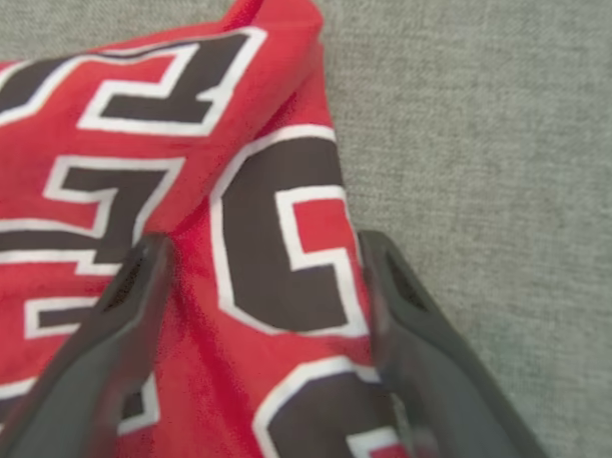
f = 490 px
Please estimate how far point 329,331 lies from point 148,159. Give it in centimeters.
about 4.7 cm
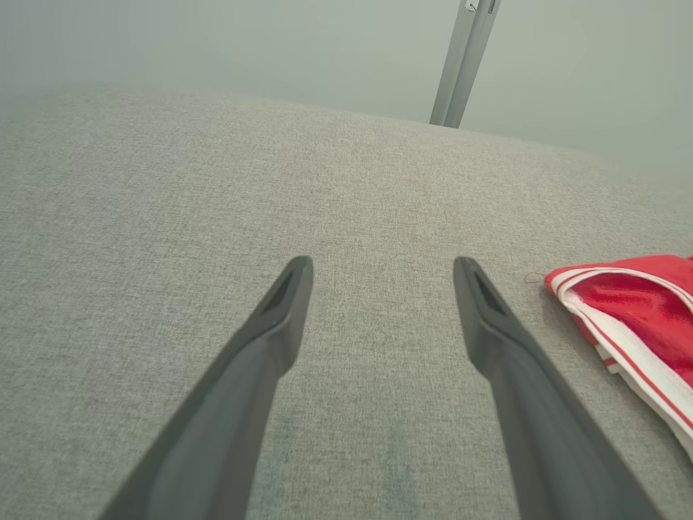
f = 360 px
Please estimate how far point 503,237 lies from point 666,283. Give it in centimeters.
about 9.6 cm
